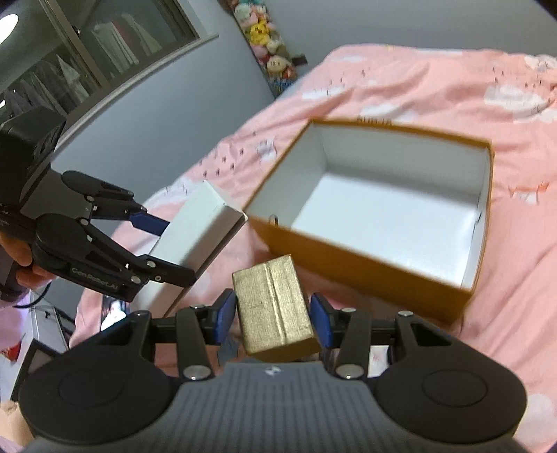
### Identify whichever of pixel <79, 210> and pixel <235, 44> lies farther from the camera.
pixel <235, 44>

### does pixel <316, 42> sit closer to the lens than pixel <78, 249> does
no

### depth of pixel <174, 149>
Measure in meters.
1.47

### In terms of depth, which comes first from the camera: pixel <118, 267> or pixel <226, 88>?
pixel <118, 267>

### What's the as-the-crow-flies distance from pixel <226, 88> to pixel <316, 42> in meters?
0.82

### Pixel <79, 210> from pixel <78, 249>, distance in meters?
0.04

### Next, the distance between pixel <235, 44> and pixel <174, 149>. Measure in meters.
1.02

